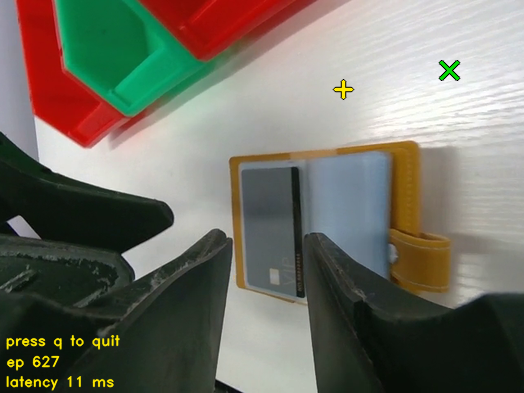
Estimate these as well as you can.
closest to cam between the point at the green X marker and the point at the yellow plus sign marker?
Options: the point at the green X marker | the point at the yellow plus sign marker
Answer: the point at the green X marker
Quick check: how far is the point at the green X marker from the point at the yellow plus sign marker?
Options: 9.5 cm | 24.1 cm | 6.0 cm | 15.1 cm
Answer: 6.0 cm
